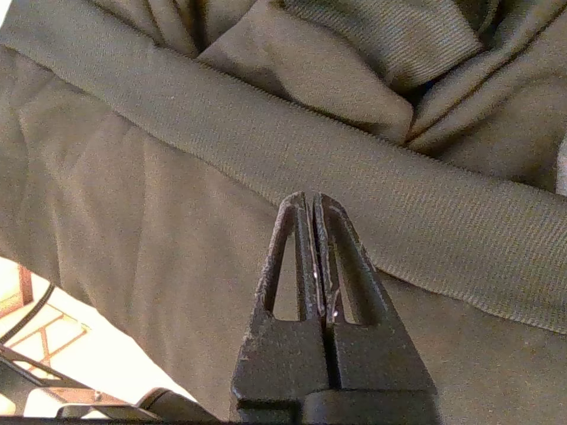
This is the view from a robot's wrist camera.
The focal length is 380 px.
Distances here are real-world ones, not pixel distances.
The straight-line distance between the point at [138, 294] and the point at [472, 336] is 205 mm.
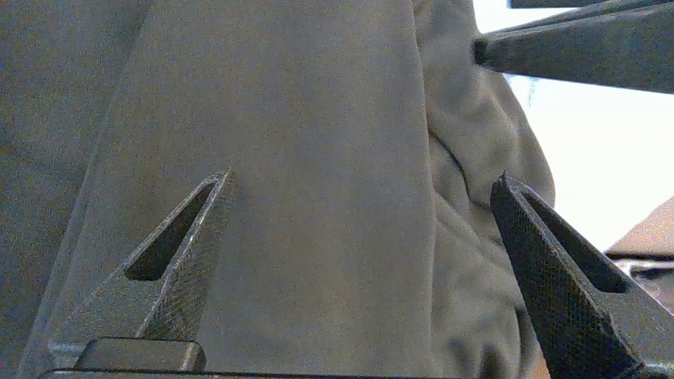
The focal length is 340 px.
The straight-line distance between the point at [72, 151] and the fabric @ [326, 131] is 109 mm.
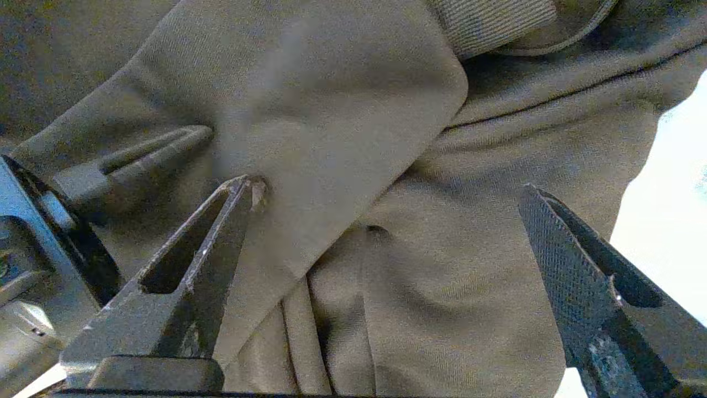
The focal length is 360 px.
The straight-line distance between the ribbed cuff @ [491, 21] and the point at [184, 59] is 125 mm.
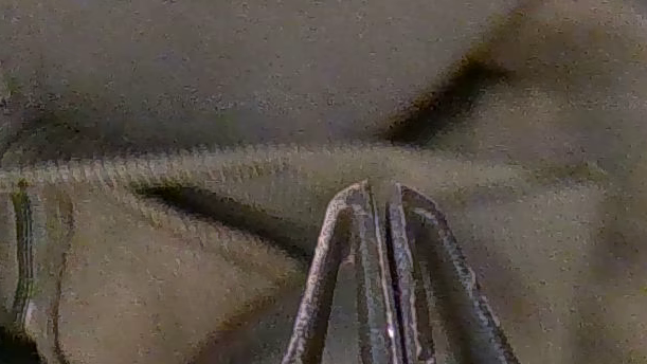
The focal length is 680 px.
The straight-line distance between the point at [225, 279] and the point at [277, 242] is 18 mm.
